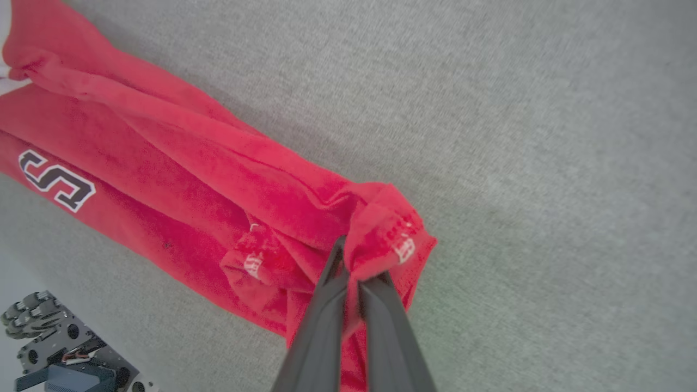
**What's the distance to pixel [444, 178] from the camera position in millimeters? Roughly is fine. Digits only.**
147

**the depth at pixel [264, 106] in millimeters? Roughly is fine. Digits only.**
158

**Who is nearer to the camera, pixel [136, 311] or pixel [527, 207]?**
pixel [527, 207]

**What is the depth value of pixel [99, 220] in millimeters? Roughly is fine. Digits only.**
161

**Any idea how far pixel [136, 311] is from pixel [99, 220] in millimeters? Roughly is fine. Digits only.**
68

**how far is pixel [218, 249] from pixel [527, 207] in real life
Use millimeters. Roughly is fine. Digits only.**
172

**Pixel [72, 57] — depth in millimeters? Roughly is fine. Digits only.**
158

